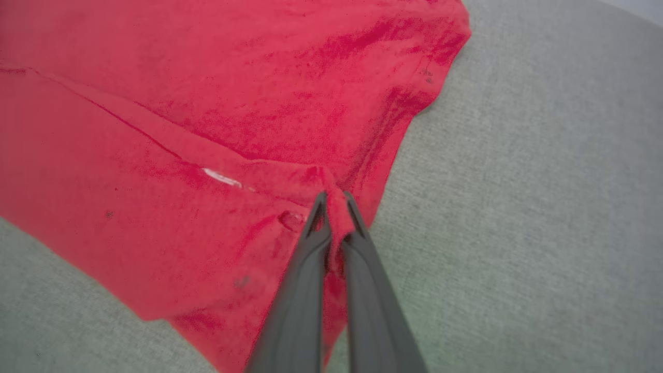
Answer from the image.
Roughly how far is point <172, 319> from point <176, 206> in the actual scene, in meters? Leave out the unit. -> 0.051
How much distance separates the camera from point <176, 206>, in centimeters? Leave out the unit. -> 12.2
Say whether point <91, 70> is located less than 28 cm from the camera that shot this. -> Yes.
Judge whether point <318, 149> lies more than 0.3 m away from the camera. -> No.
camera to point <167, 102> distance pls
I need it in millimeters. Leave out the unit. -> 140
